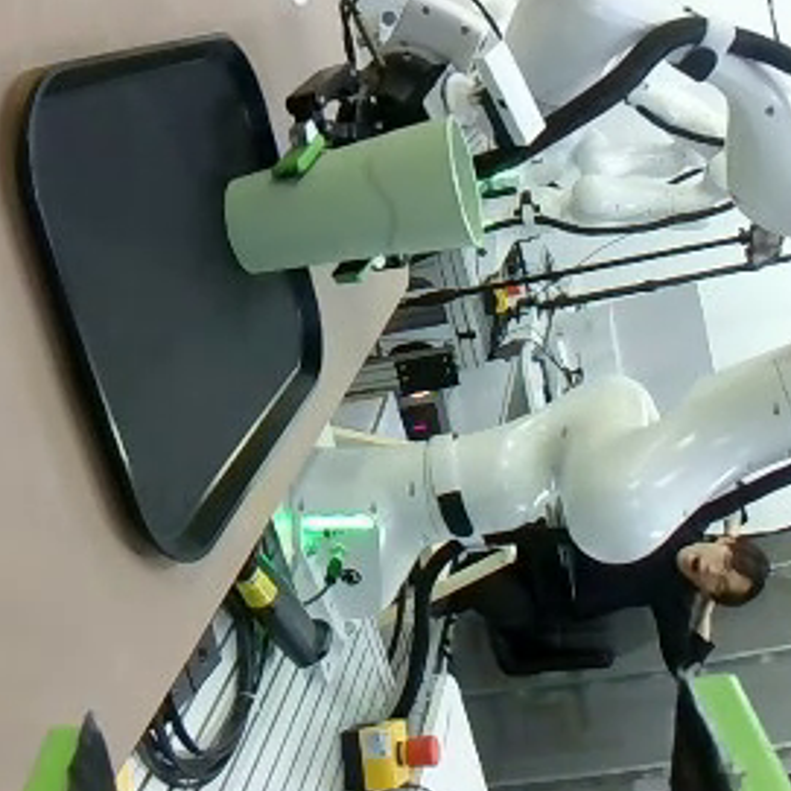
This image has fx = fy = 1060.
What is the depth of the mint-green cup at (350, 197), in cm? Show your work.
True size ≈ 7.3 cm
Edges: (340, 146), (362, 257)
Apparent size = √((362 − 340)² + (257 − 146)²) = 113 px
Depth = focal length × true size / apparent size = 1060 × 7.3 / 113 = 68.5 cm
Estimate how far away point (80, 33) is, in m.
0.532
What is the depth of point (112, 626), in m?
0.471
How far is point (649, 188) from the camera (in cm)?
242.1
